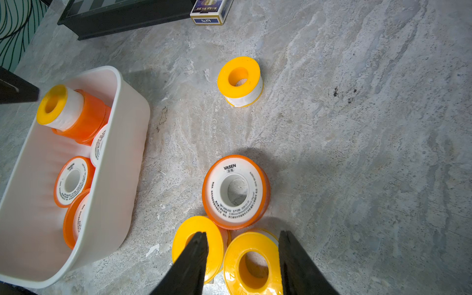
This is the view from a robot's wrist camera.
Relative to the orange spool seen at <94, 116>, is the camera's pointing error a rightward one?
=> yes
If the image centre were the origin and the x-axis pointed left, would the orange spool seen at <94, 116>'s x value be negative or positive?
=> positive
